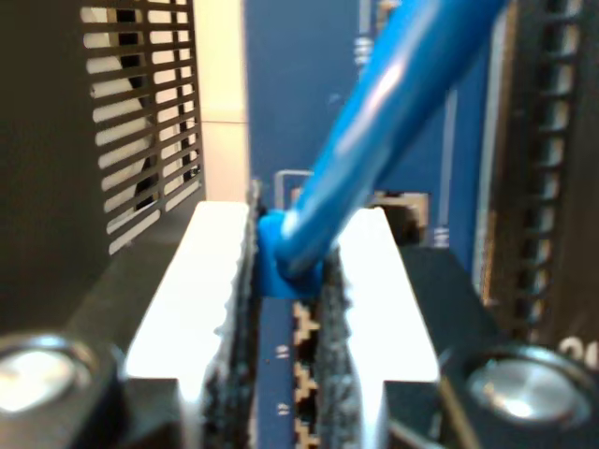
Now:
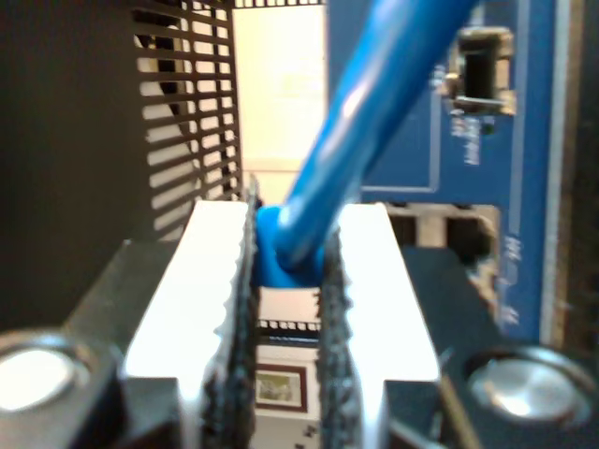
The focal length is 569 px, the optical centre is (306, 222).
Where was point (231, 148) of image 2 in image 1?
[188, 104]
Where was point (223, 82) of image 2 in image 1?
[179, 34]
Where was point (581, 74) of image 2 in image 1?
[516, 59]
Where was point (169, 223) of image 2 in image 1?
[120, 182]
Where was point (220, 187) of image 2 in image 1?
[176, 145]
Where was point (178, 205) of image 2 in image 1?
[129, 163]
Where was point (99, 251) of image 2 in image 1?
[40, 213]
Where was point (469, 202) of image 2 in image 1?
[401, 190]
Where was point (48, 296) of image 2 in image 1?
out of view
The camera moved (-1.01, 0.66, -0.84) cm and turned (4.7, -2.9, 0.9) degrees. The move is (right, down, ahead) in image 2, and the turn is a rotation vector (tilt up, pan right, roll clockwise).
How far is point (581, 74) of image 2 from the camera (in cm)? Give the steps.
Same point in image 1: (516, 59)
Lens distortion: small
Without the rotation = (516, 59) rotated by (-4.7, 2.9, -0.9) degrees = (542, 102)
Disparity in x = 542 - 581 = -39 px
Pixels from centre = 542 - 306 = 236 px
Depth = (focal length · move right - pixels from centre · move ahead) / disparity = (569 · (-1.01) - 236 · (-0.84)) / (-39) = (-574.69 - (-198.24)) / (-39) = -376.45 / (-39) = 9.7 cm
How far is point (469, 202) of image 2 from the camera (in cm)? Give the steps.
Same point in image 1: (401, 190)
Lens distortion: small
Without the rotation = (401, 190) rotated by (-4.7, 2.9, -0.9) degrees = (431, 235)
Disparity in x = 431 - 469 = -38 px
Pixels from centre = 431 - 306 = 125 px
Depth = (focal length · move right - pixels from centre · move ahead) / disparity = (569 · (-1.01) - 125 · (-0.84)) / (-38) = (-574.69 - (-105)) / (-38) = -469.69 / (-38) = 12.4 cm
